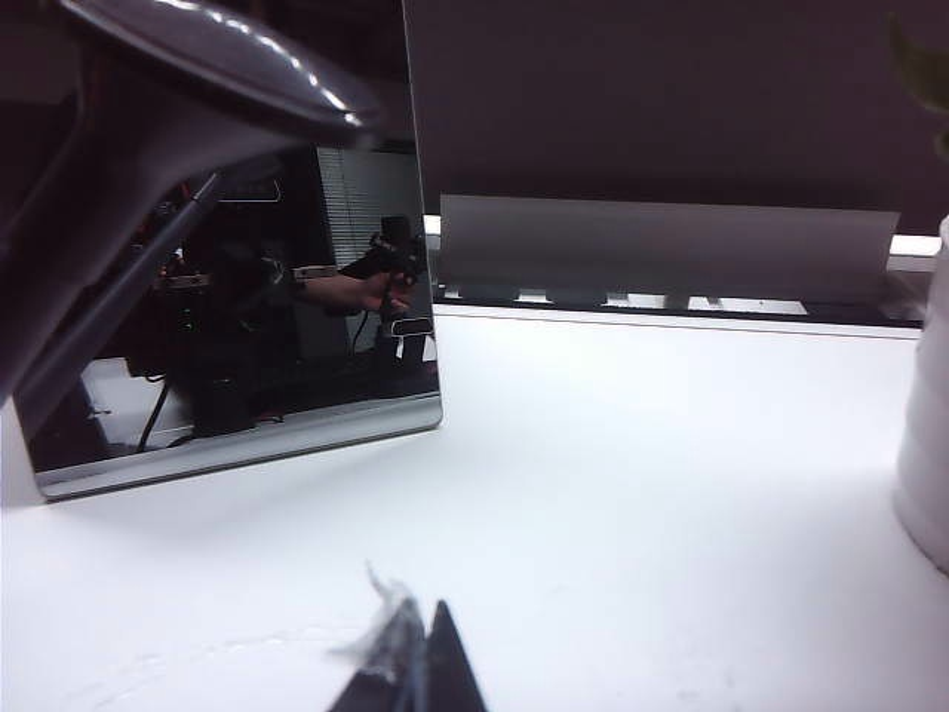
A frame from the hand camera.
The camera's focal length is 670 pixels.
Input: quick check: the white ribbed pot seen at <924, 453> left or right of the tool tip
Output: It's right for the white ribbed pot seen at <924, 453>.
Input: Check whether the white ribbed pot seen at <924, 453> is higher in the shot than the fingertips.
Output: Yes.
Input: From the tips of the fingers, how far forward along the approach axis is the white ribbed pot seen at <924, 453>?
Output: Roughly 6.6 inches.
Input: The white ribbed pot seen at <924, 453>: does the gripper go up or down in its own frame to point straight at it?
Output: In the tool frame, pointing straight at the white ribbed pot seen at <924, 453> requires the gripper to move down.
